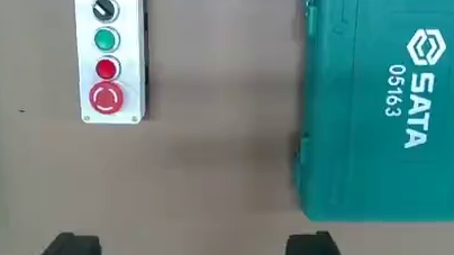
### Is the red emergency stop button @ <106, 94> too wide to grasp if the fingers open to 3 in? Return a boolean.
False

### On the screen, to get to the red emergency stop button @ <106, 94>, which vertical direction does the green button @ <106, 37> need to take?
Down

